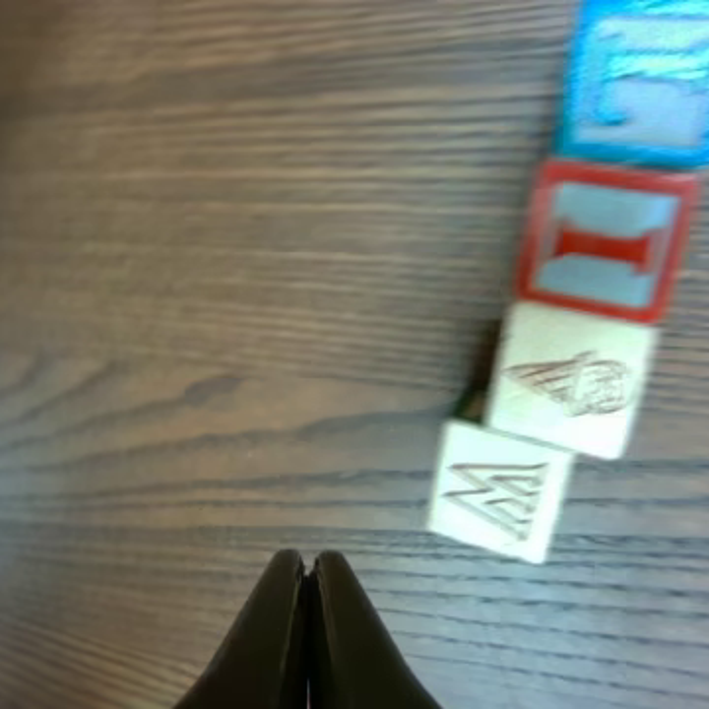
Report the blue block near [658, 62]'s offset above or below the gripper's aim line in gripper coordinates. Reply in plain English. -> In the tool frame, the vertical correction needed to align with the blue block near [658, 62] is 71 millimeters up.
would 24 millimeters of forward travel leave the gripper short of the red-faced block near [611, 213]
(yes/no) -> yes
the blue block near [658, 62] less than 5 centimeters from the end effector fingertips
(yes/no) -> no
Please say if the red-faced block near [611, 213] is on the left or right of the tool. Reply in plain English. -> To center on the red-faced block near [611, 213], the arm must translate right.
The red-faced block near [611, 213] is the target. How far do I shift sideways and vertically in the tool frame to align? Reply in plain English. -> To line the gripper up with the red-faced block near [611, 213] in its own frame, it should move 61 millimeters to the right and 43 millimeters up.
